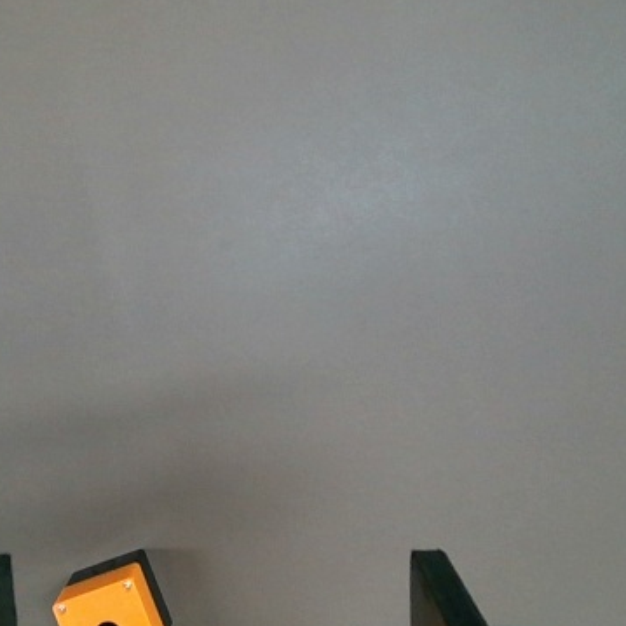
What's the lateral misalignment of the orange box at x=112, y=621 relative to the jaws? Measure in millimeters. Tell me briefly.

Roughly 105 mm left.

wrist camera vertical offset from the gripper axis to the orange box at x=112, y=621
Measure in millimeters. Answer in a sentence.

Jog 235 mm down.

